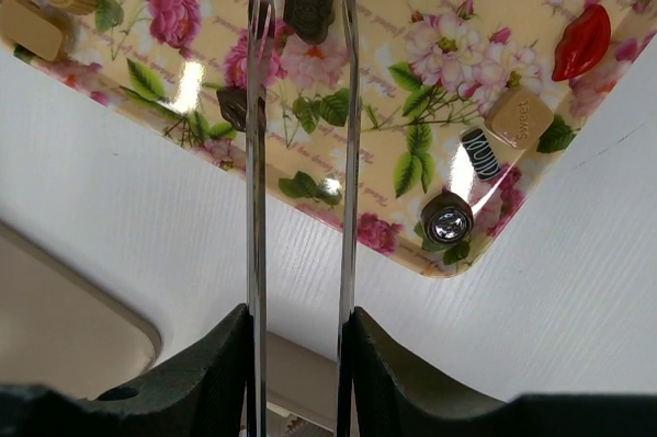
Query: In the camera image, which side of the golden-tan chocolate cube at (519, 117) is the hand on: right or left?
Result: left
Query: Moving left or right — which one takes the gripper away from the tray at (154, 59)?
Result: right
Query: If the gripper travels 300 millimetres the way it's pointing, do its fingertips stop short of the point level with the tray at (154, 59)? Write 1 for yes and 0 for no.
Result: 0
